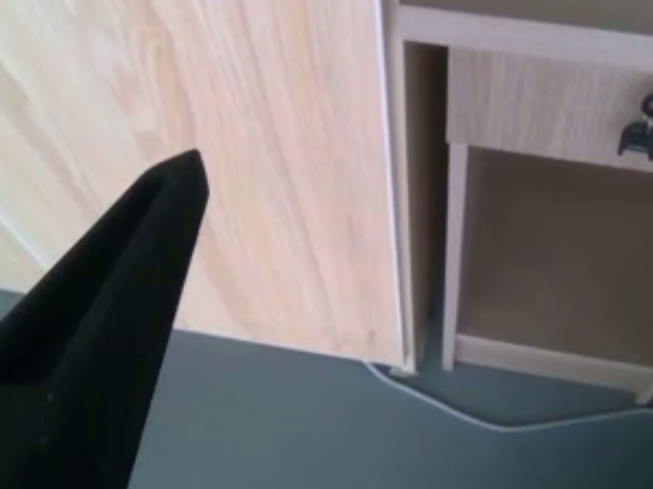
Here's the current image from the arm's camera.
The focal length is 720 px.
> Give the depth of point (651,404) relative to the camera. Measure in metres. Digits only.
0.959
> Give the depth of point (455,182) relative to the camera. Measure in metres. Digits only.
0.593
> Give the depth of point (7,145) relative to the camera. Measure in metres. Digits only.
0.674
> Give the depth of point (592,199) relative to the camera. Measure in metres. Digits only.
0.958
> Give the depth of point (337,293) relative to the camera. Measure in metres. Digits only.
0.785
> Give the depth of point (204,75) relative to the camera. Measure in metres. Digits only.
0.512
